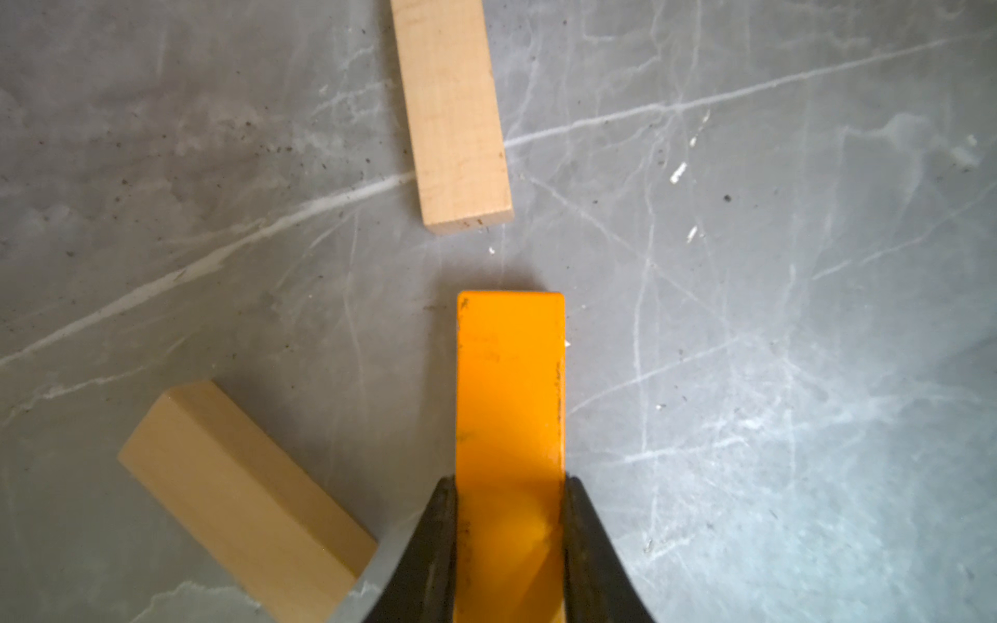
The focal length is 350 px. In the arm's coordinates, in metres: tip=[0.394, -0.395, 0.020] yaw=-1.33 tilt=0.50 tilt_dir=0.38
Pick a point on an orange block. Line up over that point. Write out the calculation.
Orange block: pixel (509, 389)
Spot straight below the gripper: (501, 499)
Error right in the picture ≈ 0.003 m
Error up in the picture ≈ 0.029 m
Picture right, in the arm's axes = (cos(yaw), sin(yaw)) = (cos(-1.33), sin(-1.33)) = (0.238, -0.971)
Picture up, in the arm's axes = (-sin(yaw), cos(yaw)) = (0.971, 0.238)
Move = error right × picture right + error up × picture up = 0.003 × (0.238, -0.971) + 0.029 × (0.971, 0.238) = (0.029, 0.004) m
New position = tip + move = (0.394, -0.395) + (0.029, 0.004) = (0.423, -0.391) m
Length of the move = √(0.029² + 0.004²) = 0.029 m
Lined up already (within 0.02 m)? 0.029 ≥ 0.02, so no
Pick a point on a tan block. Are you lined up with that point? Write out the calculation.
Tan block: pixel (452, 113)
Spot straight below the gripper: (501, 499)
Error right in the picture ≈ -0.012 m
Error up in the picture ≈ 0.097 m
Picture right, in the arm's axes = (cos(yaw), sin(yaw)) = (cos(-1.33), sin(-1.33)) = (0.238, -0.971)
Picture up, in the arm's axes = (-sin(yaw), cos(yaw)) = (0.971, 0.238)
Move = error right × picture right + error up × picture up = -0.012 × (0.238, -0.971) + 0.097 × (0.971, 0.238) = (0.091, 0.035) m
New position = tip + move = (0.394, -0.395) + (0.091, 0.035) = (0.485, -0.360) m
Length of the move = √(0.091² + 0.035²) = 0.097 m
Lined up (within 0.02 m)? 0.097 ≥ 0.02, so no
